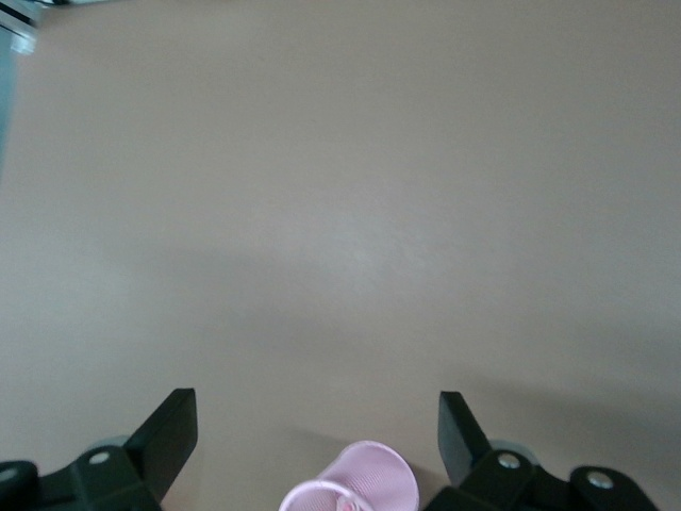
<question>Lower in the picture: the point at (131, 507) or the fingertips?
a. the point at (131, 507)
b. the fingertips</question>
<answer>a.</answer>
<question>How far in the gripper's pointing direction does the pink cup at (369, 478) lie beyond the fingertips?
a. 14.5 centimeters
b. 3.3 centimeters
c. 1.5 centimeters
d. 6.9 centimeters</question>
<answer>a.</answer>
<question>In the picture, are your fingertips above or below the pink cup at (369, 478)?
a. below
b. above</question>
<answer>b.</answer>
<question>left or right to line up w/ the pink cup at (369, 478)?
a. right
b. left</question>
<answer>a.</answer>
